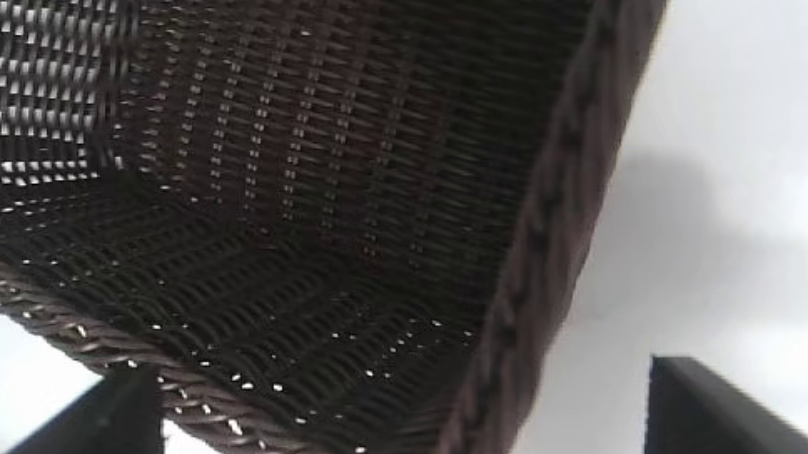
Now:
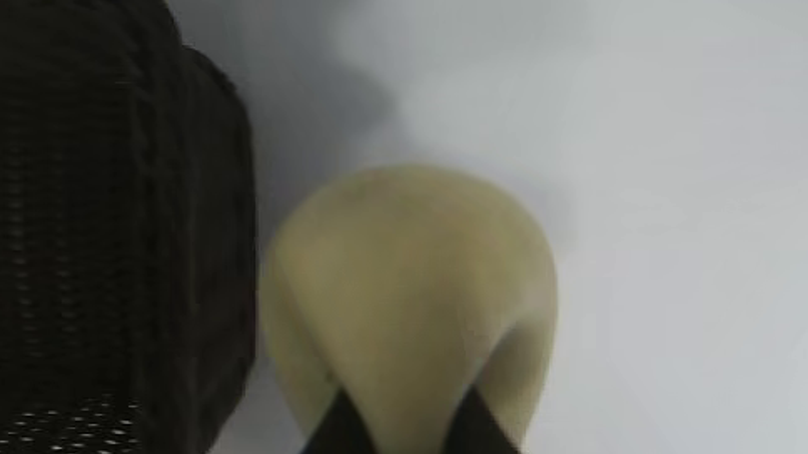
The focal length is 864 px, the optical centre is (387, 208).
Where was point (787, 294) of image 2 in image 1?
out of view
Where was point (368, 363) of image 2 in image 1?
moved
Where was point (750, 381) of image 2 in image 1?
out of view
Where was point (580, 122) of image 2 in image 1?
out of view
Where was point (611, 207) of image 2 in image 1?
out of view
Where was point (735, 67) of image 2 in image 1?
out of view
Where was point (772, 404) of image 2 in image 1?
out of view
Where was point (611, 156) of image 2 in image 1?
out of view
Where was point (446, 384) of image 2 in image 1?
on the gripper
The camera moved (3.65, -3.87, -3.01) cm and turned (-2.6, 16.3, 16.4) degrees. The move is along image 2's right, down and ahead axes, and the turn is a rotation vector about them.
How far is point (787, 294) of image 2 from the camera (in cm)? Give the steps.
Match in image 1: out of view, so can't triangulate
Depth by eye ≈ 27.1 cm
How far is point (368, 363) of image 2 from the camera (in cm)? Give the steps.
Match in image 1: it moved, so can't triangulate
Depth by eye ≈ 11.6 cm
